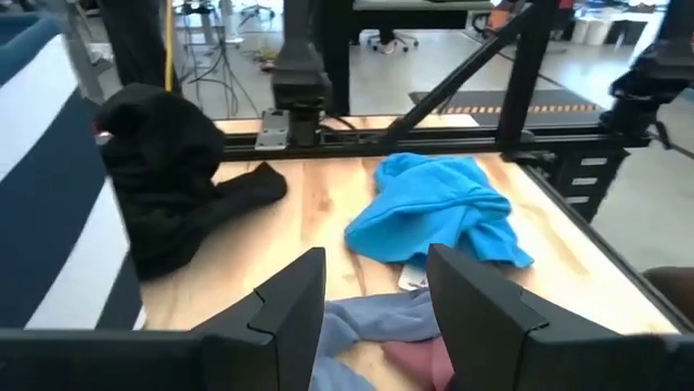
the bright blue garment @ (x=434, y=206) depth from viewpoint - 39.1 centimeters
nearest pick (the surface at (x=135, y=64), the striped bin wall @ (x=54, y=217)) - the striped bin wall @ (x=54, y=217)
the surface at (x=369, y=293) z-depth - 37.0 centimeters
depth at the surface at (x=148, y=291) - 36.8 centimeters
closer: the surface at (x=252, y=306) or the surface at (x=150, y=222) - the surface at (x=252, y=306)
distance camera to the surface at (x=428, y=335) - 31.0 centimeters
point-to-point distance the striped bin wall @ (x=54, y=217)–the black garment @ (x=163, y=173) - 23.7 centimeters
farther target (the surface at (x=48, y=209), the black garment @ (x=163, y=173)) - the black garment @ (x=163, y=173)
